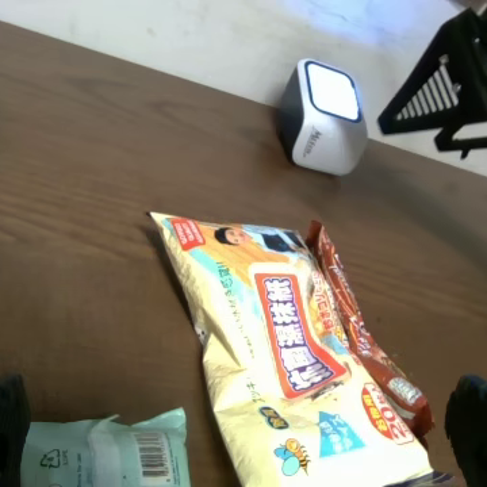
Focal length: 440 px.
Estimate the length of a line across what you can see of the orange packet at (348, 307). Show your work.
Actual span ≈ 16.0 cm
Endpoints: (307, 238), (424, 433)
Span in the image = √((424 − 307)² + (433 − 238)²) = 227 px
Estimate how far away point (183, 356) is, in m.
0.273
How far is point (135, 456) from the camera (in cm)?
19.8
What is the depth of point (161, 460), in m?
0.203
